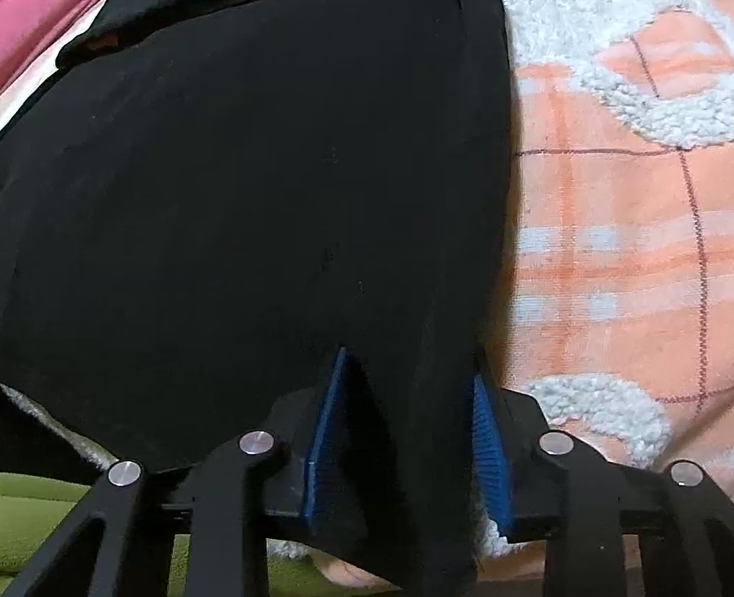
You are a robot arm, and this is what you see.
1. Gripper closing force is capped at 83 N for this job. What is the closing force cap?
The closing force is capped at 83 N.
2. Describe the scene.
A gripper with two dark, blue-padded fingers reaches in from the bottom of the view, around the edge of a black cloth. The black cloth lies beside a peach plaid blanket with fluffy white patches. Green fabric shows at the lower left and pink fabric at the upper left.
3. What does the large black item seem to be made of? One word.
Fabric
4. Would you say the point at <109, 40> or the orange-and-white tufted blanket at <733, 179> is farther from the camera? Answer in a sentence.
The farther one is the point at <109, 40>.
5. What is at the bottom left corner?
Green fabric
6. Find the depth of the black garment at <264, 179>. Give it in centimetres. Roughly is fine. Answer in a sentence.
The camera is 14 cm from the black garment at <264, 179>.
